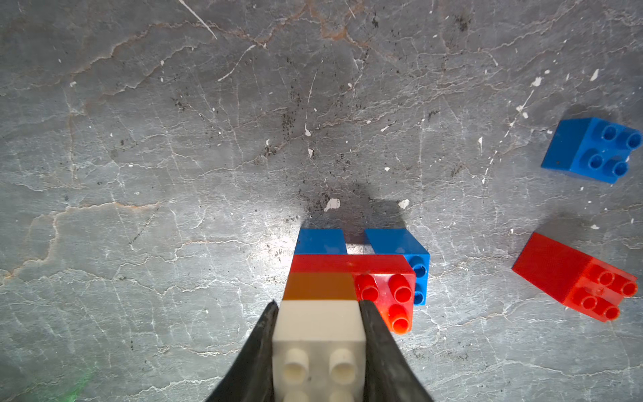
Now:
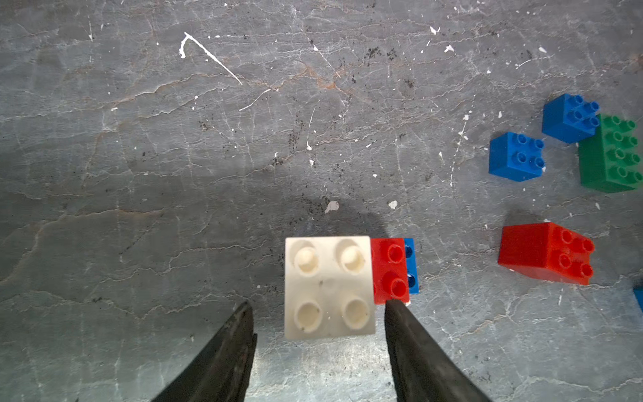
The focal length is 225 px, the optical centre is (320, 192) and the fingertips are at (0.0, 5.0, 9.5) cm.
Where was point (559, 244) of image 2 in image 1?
[592, 284]
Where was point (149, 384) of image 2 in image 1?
[180, 337]
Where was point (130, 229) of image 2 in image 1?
[132, 221]
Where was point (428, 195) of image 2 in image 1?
[449, 194]
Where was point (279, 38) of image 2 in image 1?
out of view
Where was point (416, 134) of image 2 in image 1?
[453, 111]
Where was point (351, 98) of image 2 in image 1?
[368, 55]
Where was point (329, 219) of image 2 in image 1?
[328, 217]
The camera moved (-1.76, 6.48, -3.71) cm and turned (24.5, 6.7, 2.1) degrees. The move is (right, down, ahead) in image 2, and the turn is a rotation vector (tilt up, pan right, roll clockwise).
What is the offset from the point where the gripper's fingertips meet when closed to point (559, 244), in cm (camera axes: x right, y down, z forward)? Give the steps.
In image 1: (592, 284)
Lens distortion: small
Without the rotation = (592, 284) rotated by (-24.5, -6.7, -2.1) degrees = (606, 390)
Parallax in y = 390 − 244 = 146 px
Pixels from centre = 390 − 192 = 198 px
Depth = (focal length × move down − pixels from centre × move ahead) ÷ parallax = (225 × 6.48 − 198 × (-3.71)) ÷ 146 = (1458 − (-734.58)) ÷ 146 = 2192.58 ÷ 146 = 15.0 cm
Right of the camera ≈ 16.0 cm
Down from the camera ≈ 3.3 cm
Offset = (right, down, depth) − fingertips = (16.0, 3.3, 15.0) − (0.0, 5.0, 9.5) = (16.0, -1.7, 5.5) cm
Is that point where the fingertips would close? no
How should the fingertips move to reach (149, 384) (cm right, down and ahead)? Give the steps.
In image 1: (180, 337)
Lens distortion: small
Without the rotation = (180, 337) rotated by (-24.5, -6.7, -2.1) degrees = (46, 595)
Parallax in y = 595 − 384 = 211 px
Pixels from centre = 595 − 192 = 403 px
Depth = (focal length × move down − pixels from centre × move ahead) ÷ parallax = (225 × 6.48 − 403 × (-3.71)) ÷ 211 = (1458 − (-1495.13)) ÷ 211 = 2953.13 ÷ 211 = 14.0 cm
Right of the camera ≈ -10.7 cm
Down from the camera ≈ 11.2 cm
Offset = (right, down, depth) − fingertips = (-10.7, 11.2, 14.0) − (0.0, 5.0, 9.5) = (-10.7, 6.2, 4.5) cm
Is that point where the fingertips would close? no
